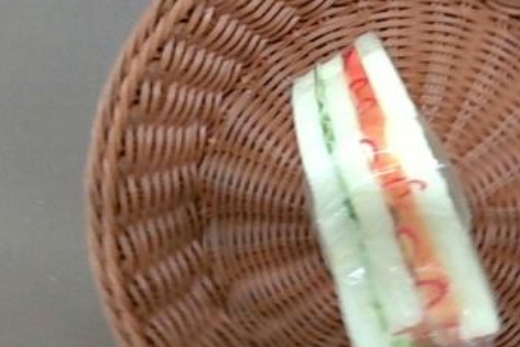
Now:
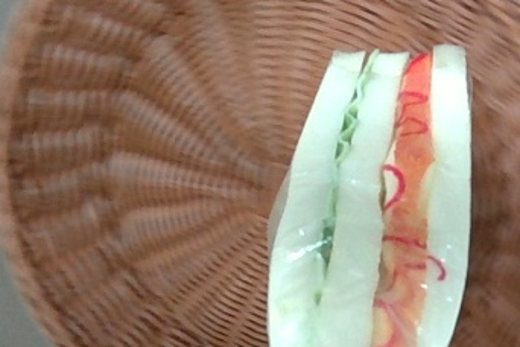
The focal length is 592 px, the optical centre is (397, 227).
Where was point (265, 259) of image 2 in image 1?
hidden
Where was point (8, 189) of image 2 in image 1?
[121, 287]
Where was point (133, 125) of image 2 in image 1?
[223, 192]
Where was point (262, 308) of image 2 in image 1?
out of view
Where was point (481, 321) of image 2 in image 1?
out of view
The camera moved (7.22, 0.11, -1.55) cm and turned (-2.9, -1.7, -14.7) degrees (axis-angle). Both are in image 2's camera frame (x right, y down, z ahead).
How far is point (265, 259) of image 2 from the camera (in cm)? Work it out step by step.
Match in image 1: hidden, so can't triangulate
Estimated depth ≈ 32.4 cm
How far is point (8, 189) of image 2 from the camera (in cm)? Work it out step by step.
Match in image 1: (121, 287)
Lens distortion: small
Corrected for the turn = (121, 287) rotated by (2.9, 1.7, 14.7) degrees = (140, 188)
Disparity in x = 140 - 8 = 132 px
Pixels from centre = 140 - 397 = -257 px
Depth = (focal length × move right - pixels from centre × move ahead) / disparity = (592 × 7.22 - (-257) × (-1.55)) / 132 = (4274.24 - 398.35) / 132 = 3875.89 / 132 = 29.4 cm
